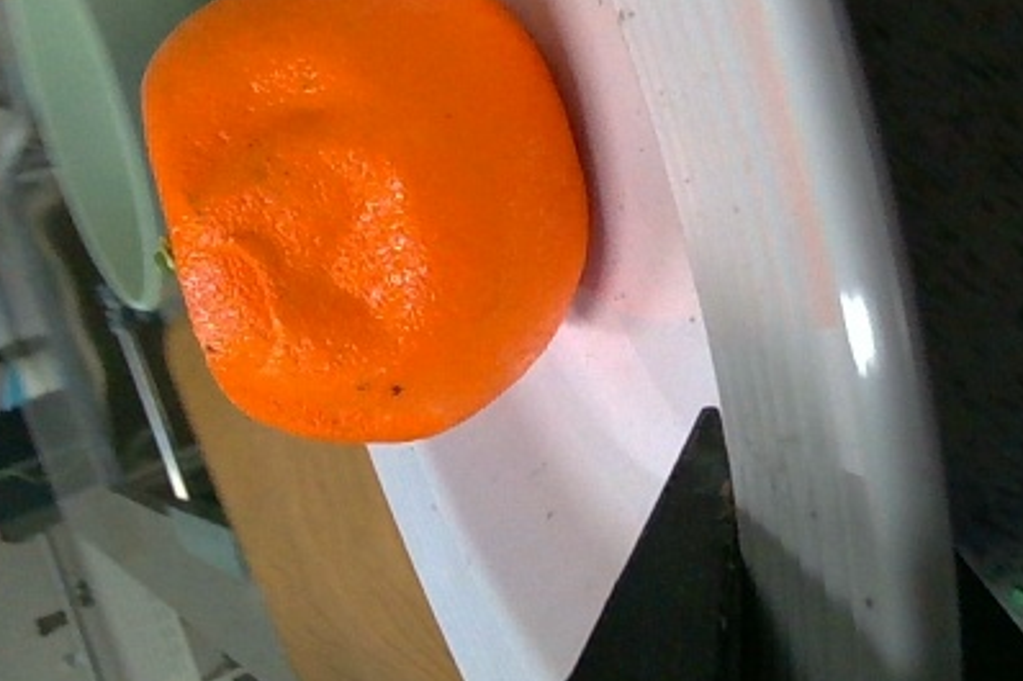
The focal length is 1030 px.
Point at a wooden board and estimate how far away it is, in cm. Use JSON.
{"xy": [309, 515], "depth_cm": 43.5}
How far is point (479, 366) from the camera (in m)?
0.147
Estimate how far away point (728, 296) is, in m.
0.072
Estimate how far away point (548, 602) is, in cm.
17.8
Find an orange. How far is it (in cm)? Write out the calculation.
Pixel: (366, 168)
Opposite edges: (169, 248), (572, 142)
Apparent span = √((572 − 169)² + (248 − 142)²) = 417 px
Physical span ≈ 5.7 cm
Depth = focal length × physical span / apparent span = 1030 × 5.7 / 417 = 14.1 cm
